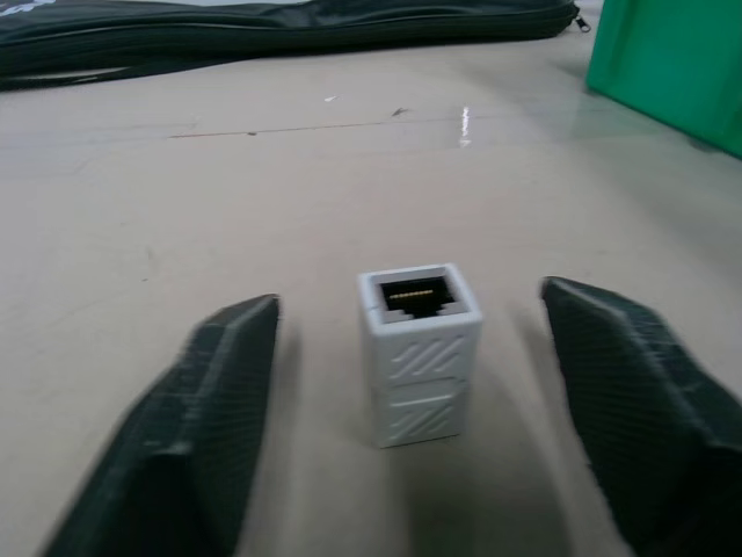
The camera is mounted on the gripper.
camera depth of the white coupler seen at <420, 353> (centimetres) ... 8.1
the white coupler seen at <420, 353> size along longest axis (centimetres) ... 3.4
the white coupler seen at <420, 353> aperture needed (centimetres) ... 1.9
